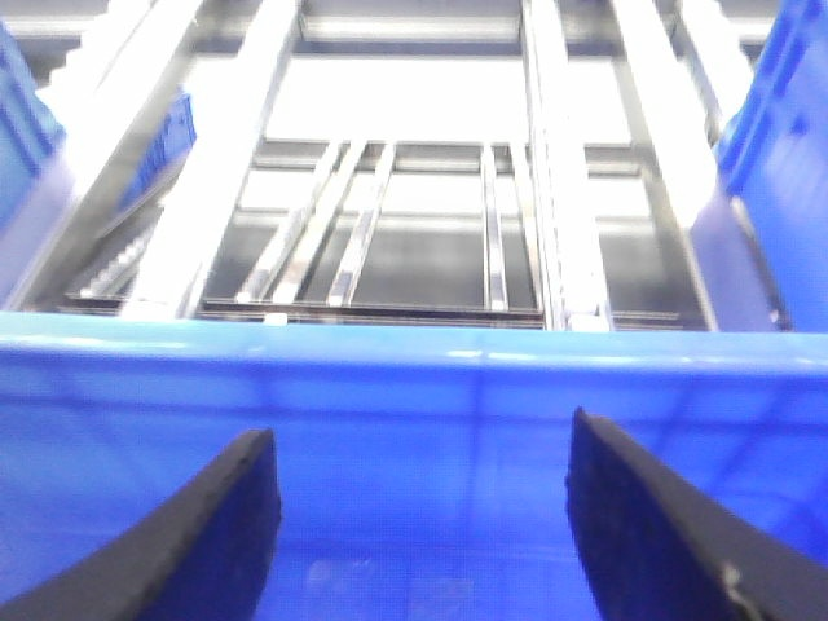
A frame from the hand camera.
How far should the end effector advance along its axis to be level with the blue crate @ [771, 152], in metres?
0.328
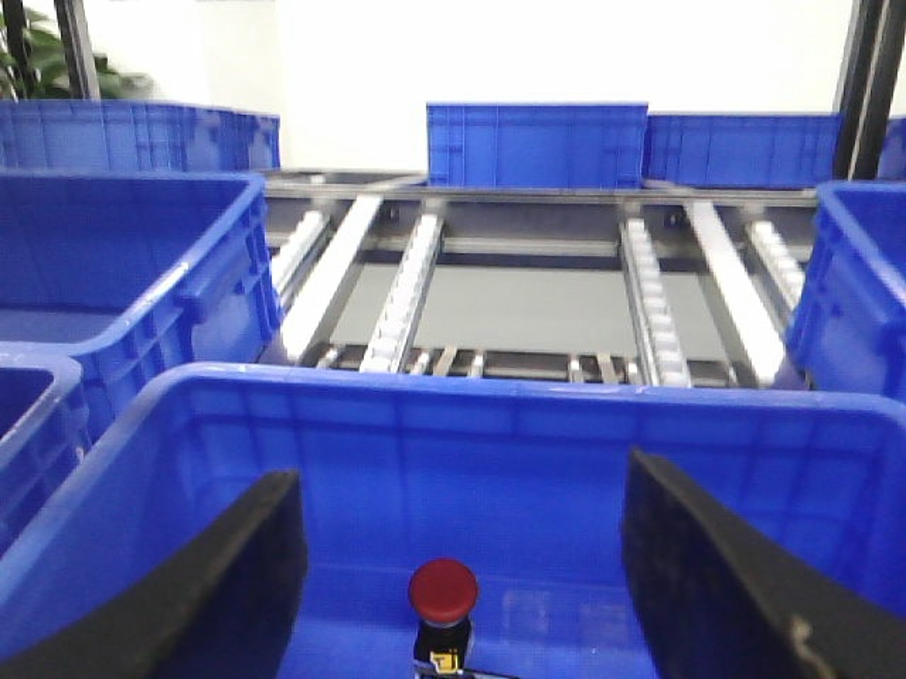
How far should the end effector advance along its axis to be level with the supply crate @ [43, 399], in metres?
0.259
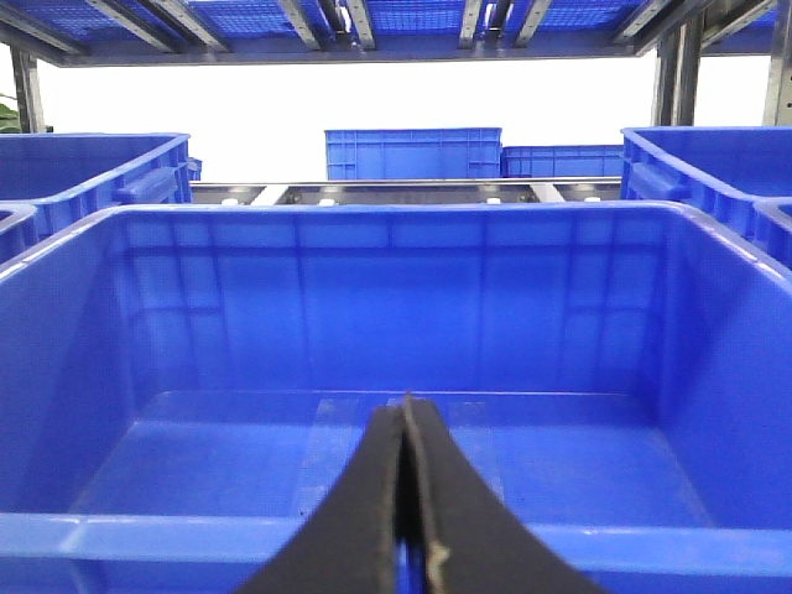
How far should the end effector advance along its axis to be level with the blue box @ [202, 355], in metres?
0.348
